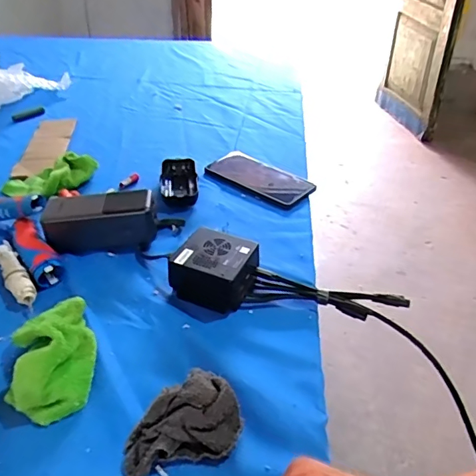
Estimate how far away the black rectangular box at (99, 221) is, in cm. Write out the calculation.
Edges: (41, 226), (156, 216)
Physical span across the view ≈ 14.3 cm
Apparent span = √((156 - 41)² + (226 - 216)²) = 115 px
Focal length ≈ 480 px
Depth = focal length · physical span / apparent span = 480 · 14.3 / 115 = 59.7 cm
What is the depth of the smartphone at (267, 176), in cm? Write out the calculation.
Edges: (217, 159), (305, 197)
Physical span across the view ≈ 14.7 cm
Apparent span = √((305 - 217)² + (197 - 159)²) = 96 px
Depth = focal length · physical span / apparent span = 480 · 14.7 / 96 = 73.5 cm
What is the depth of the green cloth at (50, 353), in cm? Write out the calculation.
Edges: (60, 301), (45, 426)
Physical span across the view ≈ 11.4 cm
Apparent span = √((60 - 45)² + (426 - 301)²) = 126 px
Depth = focal length · physical span / apparent span = 480 · 11.4 / 126 = 43.4 cm
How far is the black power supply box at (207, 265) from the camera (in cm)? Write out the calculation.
Edges: (168, 258), (254, 284)
Physical span across the view ≈ 9.8 cm
Apparent span = √((254 - 168)² + (284 - 258)²) = 90 px
Depth = focal length · physical span / apparent span = 480 · 9.8 / 90 = 52.3 cm
